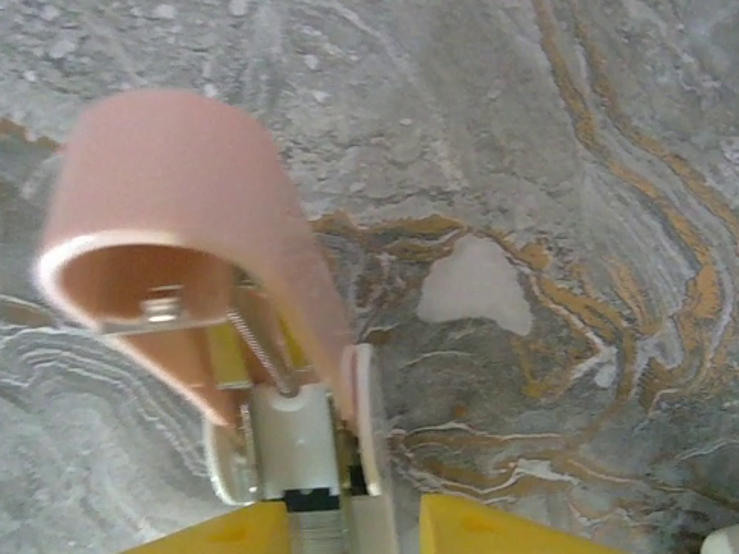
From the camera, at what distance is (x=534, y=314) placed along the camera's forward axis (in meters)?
0.114

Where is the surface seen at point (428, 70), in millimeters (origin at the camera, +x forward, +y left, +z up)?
(115, -11, 39)

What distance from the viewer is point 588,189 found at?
0.113 meters

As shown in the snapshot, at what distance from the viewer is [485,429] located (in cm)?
11.4

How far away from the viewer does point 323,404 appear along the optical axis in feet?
0.302

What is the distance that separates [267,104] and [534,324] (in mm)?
67

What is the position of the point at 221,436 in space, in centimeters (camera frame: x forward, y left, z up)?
(9.3, 2.4, -2.5)

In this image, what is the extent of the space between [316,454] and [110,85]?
0.278ft

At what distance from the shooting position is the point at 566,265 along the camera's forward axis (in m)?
0.113

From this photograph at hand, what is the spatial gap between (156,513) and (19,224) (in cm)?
6.7

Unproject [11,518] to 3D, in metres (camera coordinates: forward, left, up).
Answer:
(0.122, 0.077, -0.052)

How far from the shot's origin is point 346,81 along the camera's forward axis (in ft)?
0.381

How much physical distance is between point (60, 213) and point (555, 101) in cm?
9.2

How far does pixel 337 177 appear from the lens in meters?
0.116

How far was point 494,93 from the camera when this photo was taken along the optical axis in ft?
0.374

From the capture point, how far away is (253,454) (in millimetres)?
94

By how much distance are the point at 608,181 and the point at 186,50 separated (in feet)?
0.281

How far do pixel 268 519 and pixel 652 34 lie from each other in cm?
10.7
